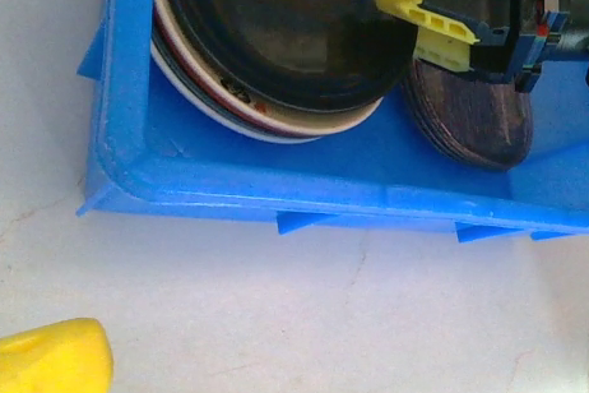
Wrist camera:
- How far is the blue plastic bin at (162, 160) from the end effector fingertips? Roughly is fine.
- 88mm
